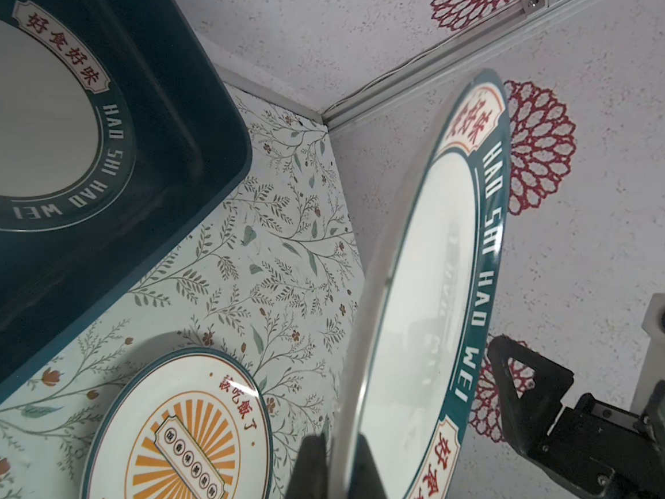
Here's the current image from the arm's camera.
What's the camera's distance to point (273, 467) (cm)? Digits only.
42.0

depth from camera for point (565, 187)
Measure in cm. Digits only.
59.6

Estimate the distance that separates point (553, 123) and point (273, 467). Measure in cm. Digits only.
60.5

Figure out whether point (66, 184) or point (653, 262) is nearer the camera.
point (66, 184)

